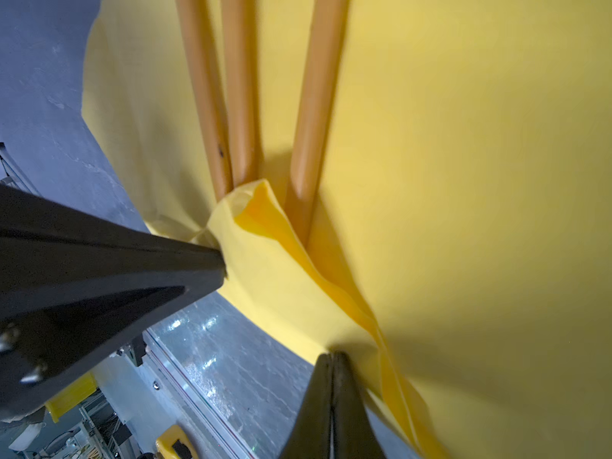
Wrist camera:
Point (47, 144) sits 10in from the camera.
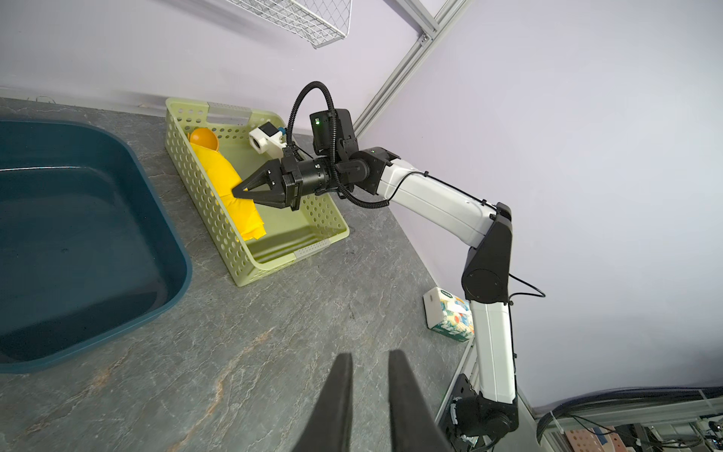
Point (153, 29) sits 15in from the camera.
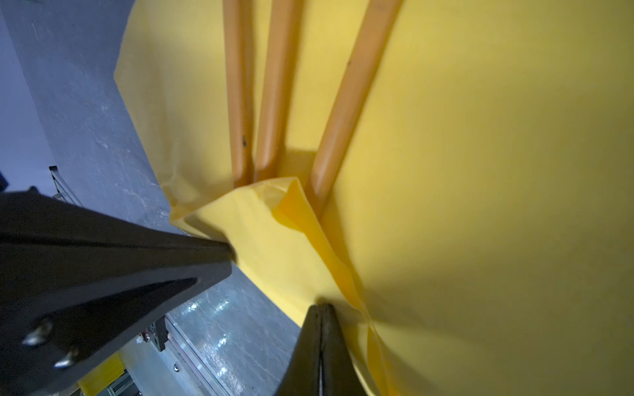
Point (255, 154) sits 4in from the camera.
